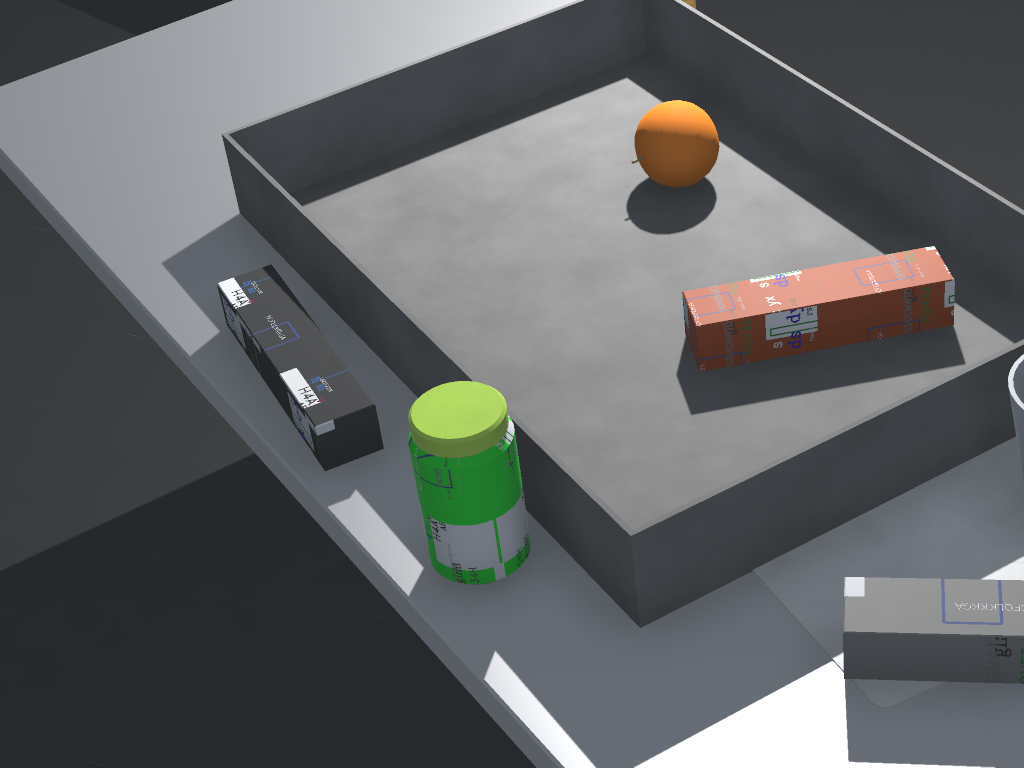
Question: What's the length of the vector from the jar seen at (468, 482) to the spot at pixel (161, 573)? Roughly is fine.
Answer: 4 ft

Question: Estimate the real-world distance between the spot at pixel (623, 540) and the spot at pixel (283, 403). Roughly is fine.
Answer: 1 ft

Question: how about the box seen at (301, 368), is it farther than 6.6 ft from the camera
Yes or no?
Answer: No

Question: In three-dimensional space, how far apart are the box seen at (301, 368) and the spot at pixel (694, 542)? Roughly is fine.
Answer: 1 ft

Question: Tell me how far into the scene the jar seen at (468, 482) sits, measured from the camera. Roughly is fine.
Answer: 4 ft

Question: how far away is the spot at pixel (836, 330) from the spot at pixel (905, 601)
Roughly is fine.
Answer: 1 ft

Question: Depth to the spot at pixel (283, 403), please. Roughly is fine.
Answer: 5 ft

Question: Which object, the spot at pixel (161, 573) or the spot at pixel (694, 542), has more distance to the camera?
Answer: The spot at pixel (161, 573)

